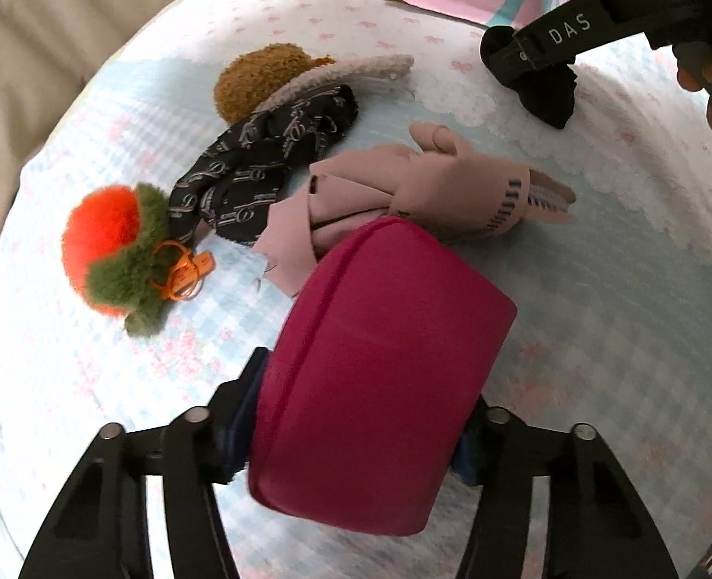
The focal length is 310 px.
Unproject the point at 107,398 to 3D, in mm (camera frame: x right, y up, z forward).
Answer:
(-165, -76, 152)

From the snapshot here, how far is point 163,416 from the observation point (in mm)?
143

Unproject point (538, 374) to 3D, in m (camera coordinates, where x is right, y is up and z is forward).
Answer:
(0.078, -0.037, 0.115)

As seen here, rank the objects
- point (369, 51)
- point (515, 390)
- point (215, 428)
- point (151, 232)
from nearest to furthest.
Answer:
point (215, 428) → point (515, 390) → point (151, 232) → point (369, 51)

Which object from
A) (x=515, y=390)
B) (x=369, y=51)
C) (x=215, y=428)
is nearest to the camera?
(x=215, y=428)

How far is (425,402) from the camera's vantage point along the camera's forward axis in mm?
76

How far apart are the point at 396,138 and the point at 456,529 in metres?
0.20

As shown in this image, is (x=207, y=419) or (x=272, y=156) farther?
(x=272, y=156)

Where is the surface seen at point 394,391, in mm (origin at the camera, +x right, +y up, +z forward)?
(10, -25, 75)

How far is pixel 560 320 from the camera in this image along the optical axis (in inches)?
4.68

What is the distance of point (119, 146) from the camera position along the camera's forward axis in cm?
21.9

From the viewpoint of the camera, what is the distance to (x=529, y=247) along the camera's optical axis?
5.16 inches

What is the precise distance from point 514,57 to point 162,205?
0.22 m

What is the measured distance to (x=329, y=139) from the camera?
0.547ft

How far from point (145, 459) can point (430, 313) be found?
0.09 metres

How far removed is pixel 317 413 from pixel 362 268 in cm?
3.8

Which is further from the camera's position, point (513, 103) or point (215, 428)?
point (513, 103)

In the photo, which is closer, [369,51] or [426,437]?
[426,437]

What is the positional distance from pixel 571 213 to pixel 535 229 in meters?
0.03

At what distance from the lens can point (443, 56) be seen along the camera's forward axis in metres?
0.17

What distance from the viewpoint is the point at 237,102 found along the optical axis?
156 millimetres

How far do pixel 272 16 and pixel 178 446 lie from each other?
0.37m

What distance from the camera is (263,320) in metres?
0.15
